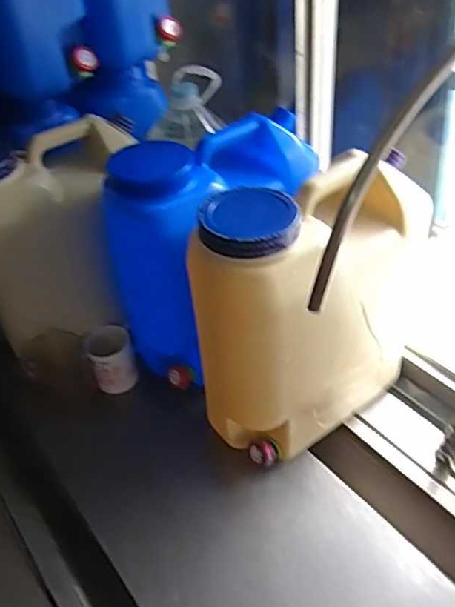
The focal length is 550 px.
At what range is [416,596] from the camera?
2.378 feet

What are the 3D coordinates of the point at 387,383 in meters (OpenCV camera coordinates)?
(0.268, 0.134, 0.931)

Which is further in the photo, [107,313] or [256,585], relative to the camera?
[107,313]

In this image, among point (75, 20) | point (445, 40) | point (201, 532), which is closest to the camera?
point (201, 532)

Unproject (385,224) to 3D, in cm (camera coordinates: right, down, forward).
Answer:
(20.2, -10.0, 70.3)

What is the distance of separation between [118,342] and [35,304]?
0.166 metres

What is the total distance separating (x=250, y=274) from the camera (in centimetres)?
61.6

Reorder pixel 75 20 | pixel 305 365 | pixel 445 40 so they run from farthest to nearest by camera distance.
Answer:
pixel 445 40, pixel 75 20, pixel 305 365

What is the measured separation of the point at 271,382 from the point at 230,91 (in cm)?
105.1

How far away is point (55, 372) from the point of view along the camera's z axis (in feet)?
3.286

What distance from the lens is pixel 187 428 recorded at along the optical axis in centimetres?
95.4

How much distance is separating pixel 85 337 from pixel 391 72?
0.828 meters

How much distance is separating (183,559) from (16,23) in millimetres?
861

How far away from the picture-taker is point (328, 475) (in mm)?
855

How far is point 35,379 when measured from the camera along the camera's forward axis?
3.280 feet

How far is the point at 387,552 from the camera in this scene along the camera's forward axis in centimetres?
77.0

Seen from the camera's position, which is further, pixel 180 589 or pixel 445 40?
pixel 445 40

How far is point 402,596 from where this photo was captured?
0.724 metres

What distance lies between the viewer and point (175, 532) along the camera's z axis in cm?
82.0

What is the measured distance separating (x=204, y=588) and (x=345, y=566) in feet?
0.630

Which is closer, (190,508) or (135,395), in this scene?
(190,508)

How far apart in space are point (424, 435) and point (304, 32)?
0.688m

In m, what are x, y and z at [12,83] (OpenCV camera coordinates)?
(-0.367, -0.375, 0.915)
